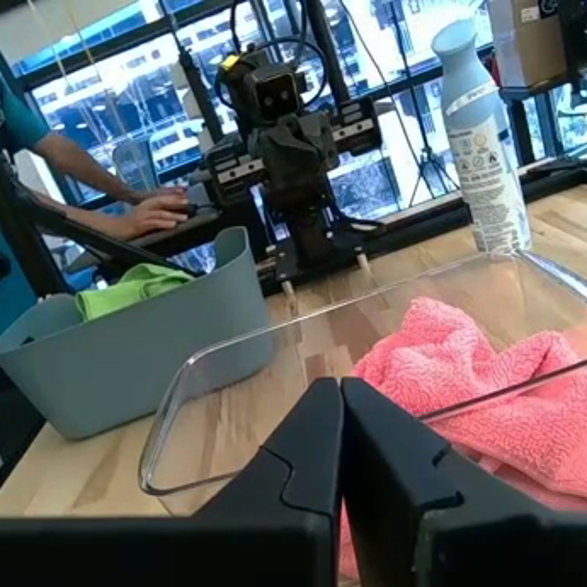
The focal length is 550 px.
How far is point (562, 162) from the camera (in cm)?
78.1
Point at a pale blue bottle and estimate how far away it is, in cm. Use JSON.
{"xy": [473, 108], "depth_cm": 54.2}
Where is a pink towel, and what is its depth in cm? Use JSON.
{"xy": [530, 434], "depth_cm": 26.3}
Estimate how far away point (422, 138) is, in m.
3.679
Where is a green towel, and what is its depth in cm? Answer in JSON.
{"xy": [152, 279], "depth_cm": 58.1}
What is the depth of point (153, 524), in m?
0.035
